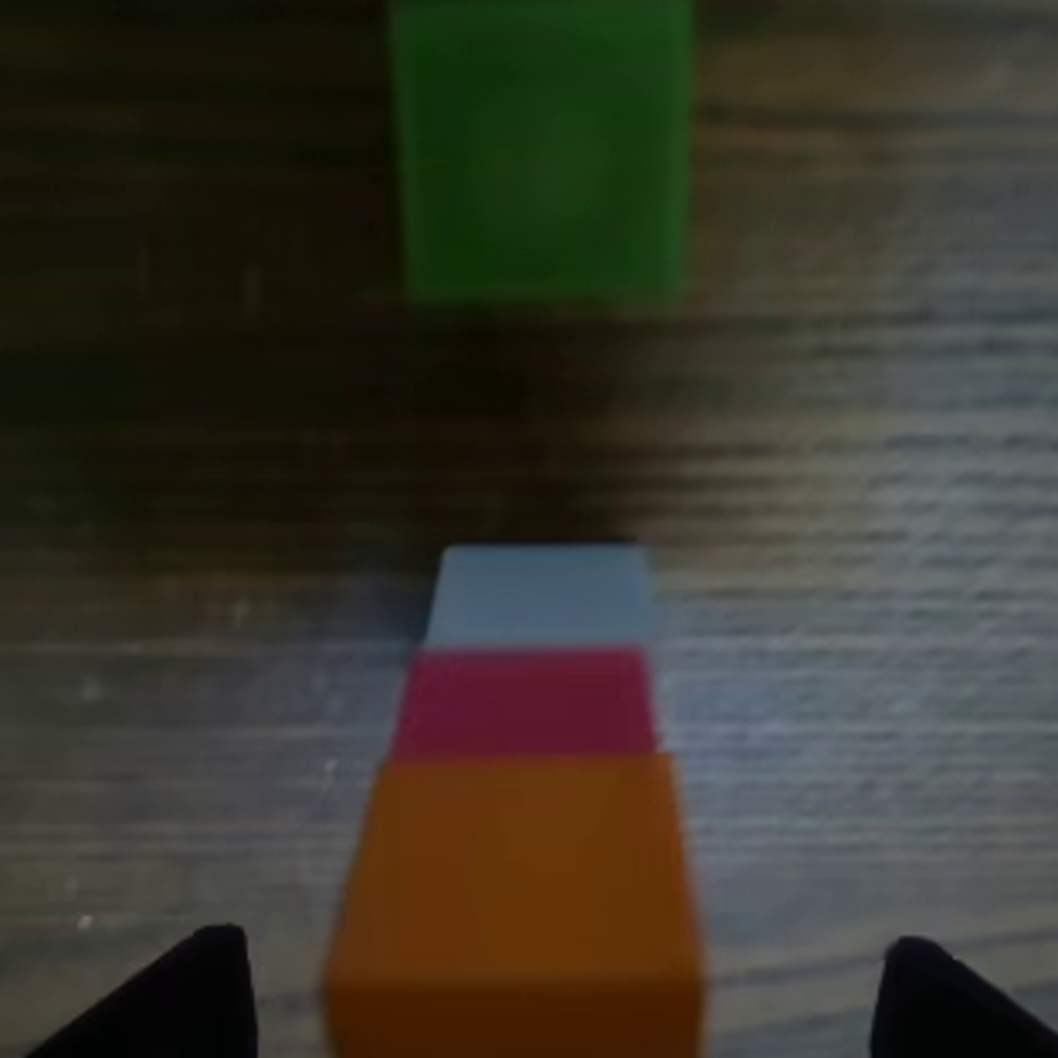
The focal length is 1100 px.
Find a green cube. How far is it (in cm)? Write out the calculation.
Location: (547, 79)
Endpoints: (401, 142), (686, 142)
Size in pixels = 686 − 401 = 285 px
Physical size ≈ 2.5 cm
Depth = focal length × physical size / size in pixels = 1100 × 2.5 / 285 = 9.6 cm
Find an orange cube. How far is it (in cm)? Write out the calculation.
Location: (517, 947)
Endpoints: (327, 980), (700, 980)
Size in pixels = 700 − 327 = 373 px
Physical size ≈ 2.5 cm
Depth = focal length × physical size / size in pixels = 1100 × 2.5 / 373 = 7.4 cm
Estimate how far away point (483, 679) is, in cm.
11.1
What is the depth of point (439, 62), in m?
0.094
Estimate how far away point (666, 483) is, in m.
0.138
